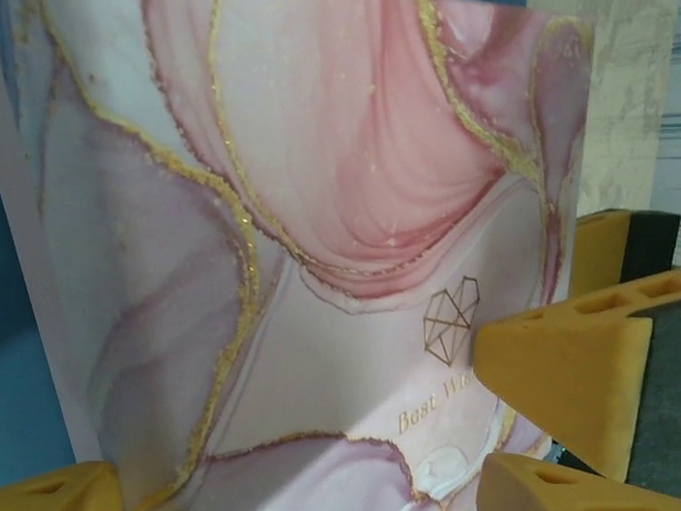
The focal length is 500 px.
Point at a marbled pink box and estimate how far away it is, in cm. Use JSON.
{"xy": [294, 189], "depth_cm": 7.7}
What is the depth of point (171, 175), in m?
0.064
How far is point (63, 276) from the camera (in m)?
0.071
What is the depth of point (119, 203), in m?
0.062
